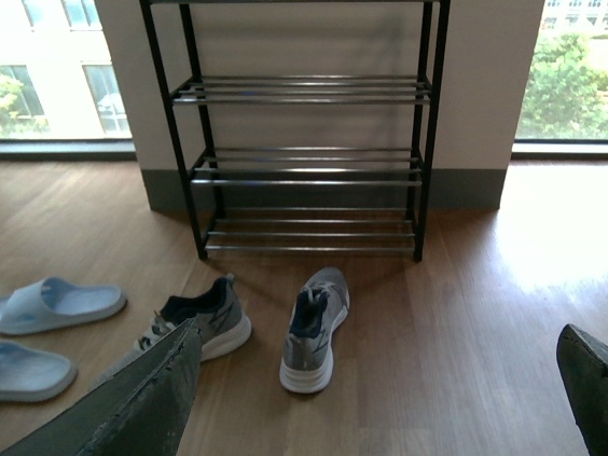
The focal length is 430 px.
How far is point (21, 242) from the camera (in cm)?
103.5
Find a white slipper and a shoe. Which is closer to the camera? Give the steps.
White slipper: pixel (51, 303), depth ≈ 82.5 cm
Shoe: pixel (321, 306), depth ≈ 67.1 cm
Compare the depths: 67.1 < 82.5
Answer: shoe
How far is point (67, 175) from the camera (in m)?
1.33
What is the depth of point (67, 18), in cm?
142.5
